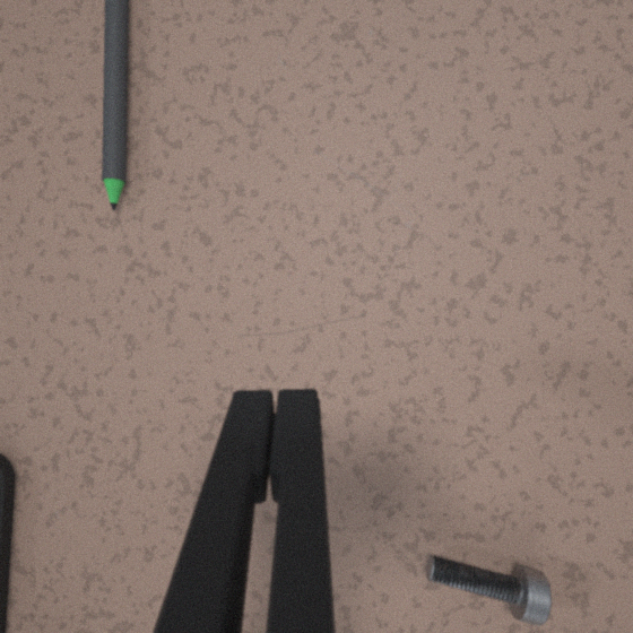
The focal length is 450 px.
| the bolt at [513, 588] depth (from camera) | 13.9 cm |
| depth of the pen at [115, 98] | 15.4 cm |
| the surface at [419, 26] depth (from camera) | 15.4 cm |
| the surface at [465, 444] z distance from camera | 15.0 cm |
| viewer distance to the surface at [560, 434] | 14.8 cm |
